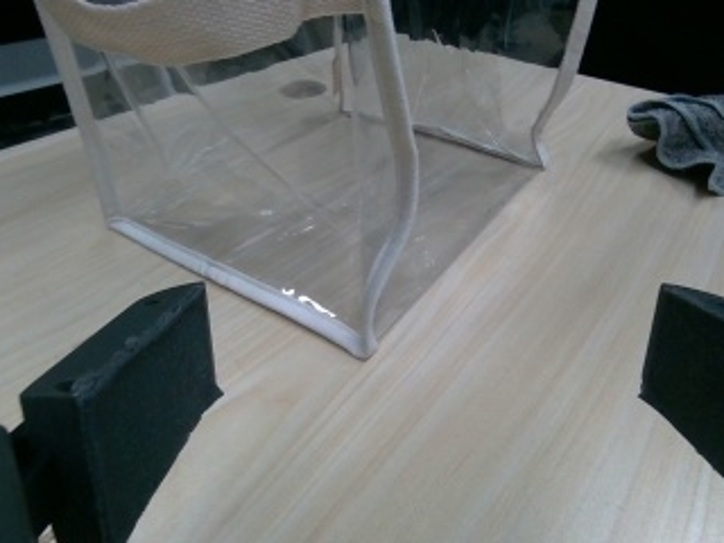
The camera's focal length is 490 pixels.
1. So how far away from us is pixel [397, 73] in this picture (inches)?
6.7 inches
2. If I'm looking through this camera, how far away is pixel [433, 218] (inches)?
13.1 inches
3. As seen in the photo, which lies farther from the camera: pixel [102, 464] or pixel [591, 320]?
pixel [591, 320]
